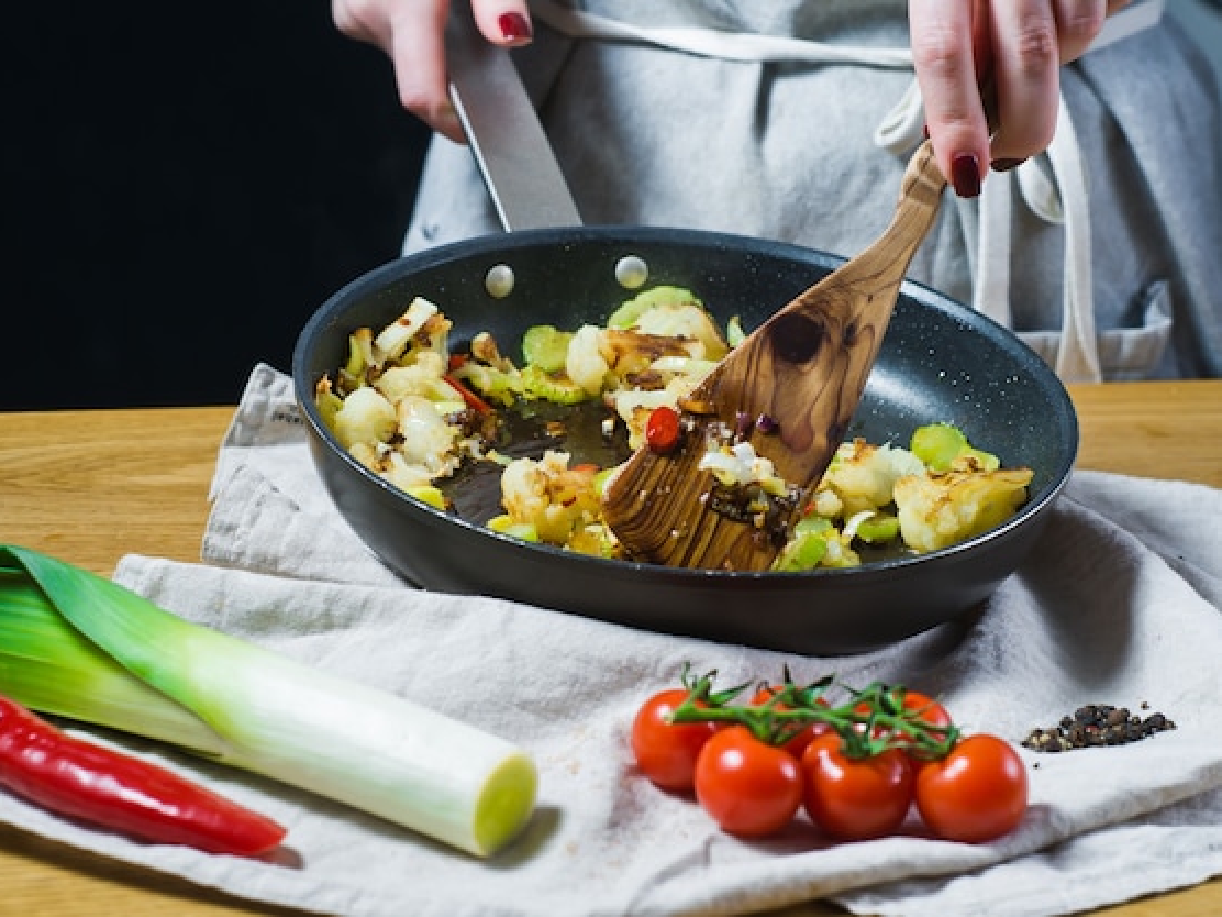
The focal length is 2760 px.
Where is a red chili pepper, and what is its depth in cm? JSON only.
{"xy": [89, 775], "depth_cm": 81.3}
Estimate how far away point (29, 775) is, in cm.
81.6
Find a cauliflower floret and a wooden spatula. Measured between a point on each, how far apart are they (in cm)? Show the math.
Cauliflower floret: at (957, 504), depth ≈ 94.8 cm
Wooden spatula: at (774, 405), depth ≈ 95.4 cm
Gap across the image ≈ 7.1 cm
Depth gap = 95.4 - 94.8 = 0.6 cm
Distance = √(gap across the image² + depth gap²) = √(7.1² + 0.6²) = 7.1 cm
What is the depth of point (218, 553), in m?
0.967
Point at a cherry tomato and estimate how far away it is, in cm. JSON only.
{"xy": [974, 790], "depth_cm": 81.0}
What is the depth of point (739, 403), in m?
0.959
